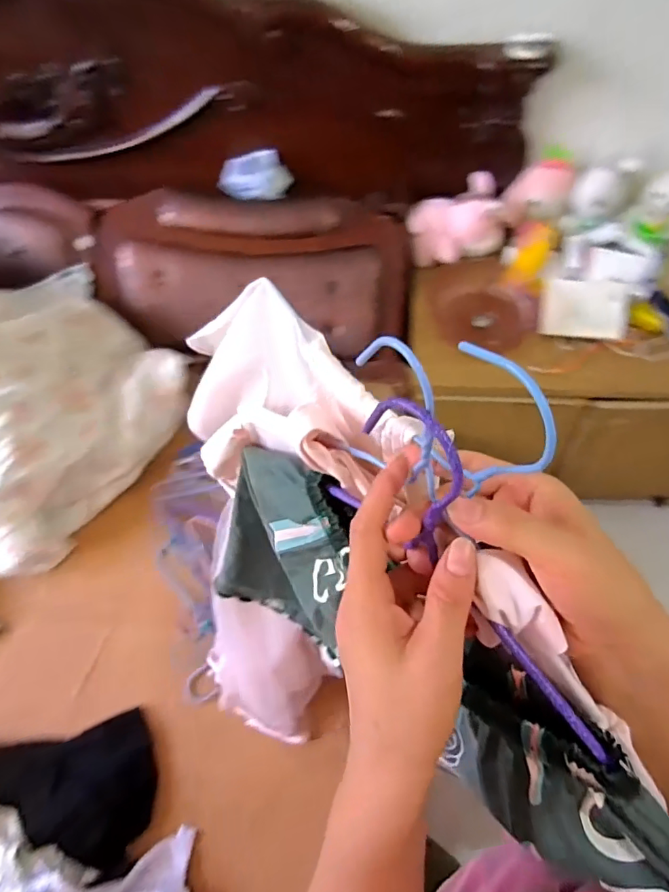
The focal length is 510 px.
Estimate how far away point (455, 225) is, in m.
1.160
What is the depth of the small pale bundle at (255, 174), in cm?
116.6
